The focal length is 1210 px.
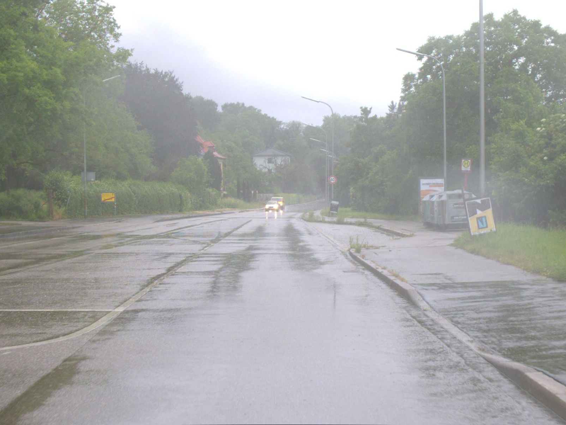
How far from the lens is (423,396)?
8.99 m

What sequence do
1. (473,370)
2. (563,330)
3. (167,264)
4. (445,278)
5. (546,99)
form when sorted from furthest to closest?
(546,99)
(167,264)
(445,278)
(563,330)
(473,370)

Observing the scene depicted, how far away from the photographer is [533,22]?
72.8 metres

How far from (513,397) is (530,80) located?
6618cm

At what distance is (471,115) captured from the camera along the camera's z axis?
70.4 metres

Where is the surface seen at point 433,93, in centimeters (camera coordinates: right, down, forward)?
(874, -687, 7054)

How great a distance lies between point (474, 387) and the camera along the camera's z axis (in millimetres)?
9414

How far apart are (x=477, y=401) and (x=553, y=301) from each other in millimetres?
6669

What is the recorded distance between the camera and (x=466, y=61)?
70316 millimetres

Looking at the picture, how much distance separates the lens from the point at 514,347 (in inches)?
458

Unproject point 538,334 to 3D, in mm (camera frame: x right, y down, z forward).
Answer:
(2598, 1235, 12332)

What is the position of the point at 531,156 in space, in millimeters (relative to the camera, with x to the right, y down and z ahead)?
(9504, -2129, 46396)

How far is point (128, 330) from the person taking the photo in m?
12.9

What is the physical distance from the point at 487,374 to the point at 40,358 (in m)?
3.98

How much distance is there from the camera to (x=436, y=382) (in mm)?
9765

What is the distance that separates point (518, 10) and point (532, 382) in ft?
222

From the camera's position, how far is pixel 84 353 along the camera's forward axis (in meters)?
11.3

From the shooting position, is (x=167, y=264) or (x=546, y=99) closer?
(x=167, y=264)

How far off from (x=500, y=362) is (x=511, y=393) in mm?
1592

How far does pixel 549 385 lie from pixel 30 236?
192 inches

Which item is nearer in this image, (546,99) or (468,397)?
(468,397)

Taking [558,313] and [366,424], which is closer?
[366,424]

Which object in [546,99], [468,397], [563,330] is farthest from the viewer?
[546,99]
